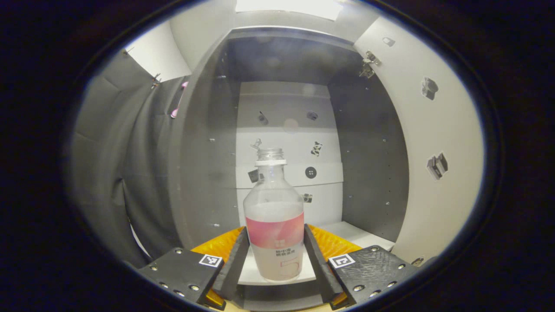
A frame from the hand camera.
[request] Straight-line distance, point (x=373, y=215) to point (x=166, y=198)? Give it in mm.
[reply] About 891 mm.
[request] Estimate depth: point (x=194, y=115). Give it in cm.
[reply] 15.8 cm, roughly.
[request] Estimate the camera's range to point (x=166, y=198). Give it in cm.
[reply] Maybe 53.4 cm.
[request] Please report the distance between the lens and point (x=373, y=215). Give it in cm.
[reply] That's 27.7 cm.
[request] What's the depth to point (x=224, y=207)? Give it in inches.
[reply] About 10.8 in.
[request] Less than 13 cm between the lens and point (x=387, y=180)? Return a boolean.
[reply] false
